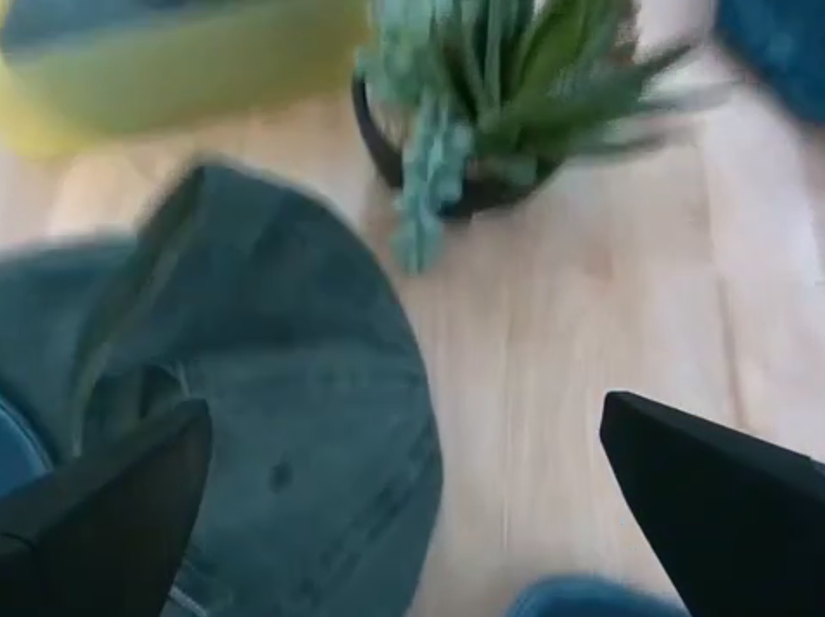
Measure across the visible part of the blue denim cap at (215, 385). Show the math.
Actual span ≈ 17.5 cm
Opposite edges: (68, 245), (417, 578)
Span in pixels = √((417 − 68)² + (578 − 245)²) = 482 px
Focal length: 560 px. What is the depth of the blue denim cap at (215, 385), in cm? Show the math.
Distance from the camera = focal length × actual span / span in pixels = 560 × 17.5 / 482 = 20.3 cm
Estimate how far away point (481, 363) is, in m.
0.246
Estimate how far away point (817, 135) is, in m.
0.281
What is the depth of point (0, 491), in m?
0.213
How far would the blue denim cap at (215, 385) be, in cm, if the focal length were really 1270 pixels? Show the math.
Distance from the camera = focal length × actual span / span in pixels = 1270 × 17.5 / 482 = 46.1 cm
